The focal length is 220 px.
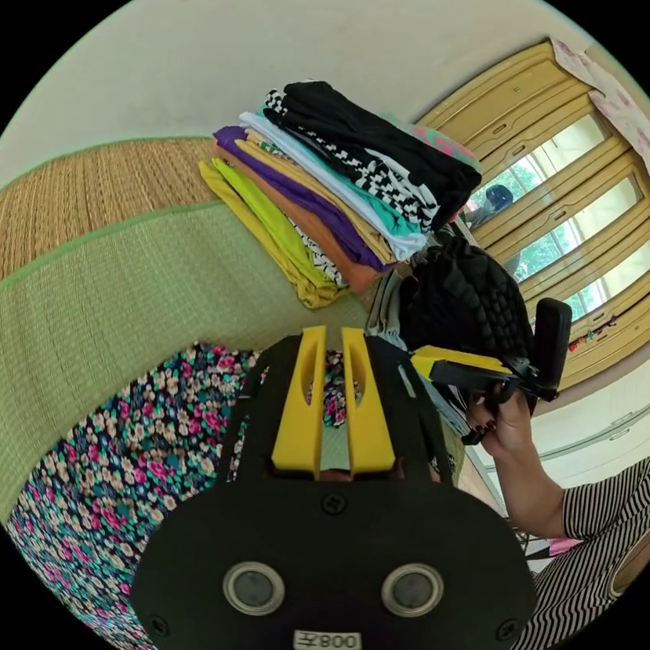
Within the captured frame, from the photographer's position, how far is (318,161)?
0.240m

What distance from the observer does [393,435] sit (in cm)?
6.6

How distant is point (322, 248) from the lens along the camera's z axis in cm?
30.1

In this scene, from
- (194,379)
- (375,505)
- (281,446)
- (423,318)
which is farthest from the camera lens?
(423,318)

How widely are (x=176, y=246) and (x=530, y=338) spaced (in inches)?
20.39

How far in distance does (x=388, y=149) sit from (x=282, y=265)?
0.209 metres

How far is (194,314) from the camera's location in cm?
21.5

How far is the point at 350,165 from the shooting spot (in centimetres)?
22.6

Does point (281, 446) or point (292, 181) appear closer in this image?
point (281, 446)

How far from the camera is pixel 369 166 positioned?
21.7cm

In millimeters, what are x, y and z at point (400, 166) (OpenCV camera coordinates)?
(82, -178, 203)

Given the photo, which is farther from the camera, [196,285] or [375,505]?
[196,285]

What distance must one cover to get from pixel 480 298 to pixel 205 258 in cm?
38.1

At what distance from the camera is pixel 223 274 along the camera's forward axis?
0.849ft

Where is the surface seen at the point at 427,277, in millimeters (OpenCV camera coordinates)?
(175, -82, 352)

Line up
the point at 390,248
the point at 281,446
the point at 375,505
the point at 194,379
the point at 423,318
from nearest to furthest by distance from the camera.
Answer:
1. the point at 375,505
2. the point at 281,446
3. the point at 194,379
4. the point at 390,248
5. the point at 423,318

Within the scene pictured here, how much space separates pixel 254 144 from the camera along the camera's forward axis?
0.857 feet

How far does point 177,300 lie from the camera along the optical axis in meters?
0.209

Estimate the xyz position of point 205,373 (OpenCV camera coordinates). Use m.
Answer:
(-0.118, 0.046, 0.195)

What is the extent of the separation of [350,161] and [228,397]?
0.295 meters

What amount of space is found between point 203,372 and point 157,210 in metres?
0.236

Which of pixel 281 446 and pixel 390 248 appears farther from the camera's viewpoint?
pixel 390 248

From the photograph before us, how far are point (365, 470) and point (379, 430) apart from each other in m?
0.015
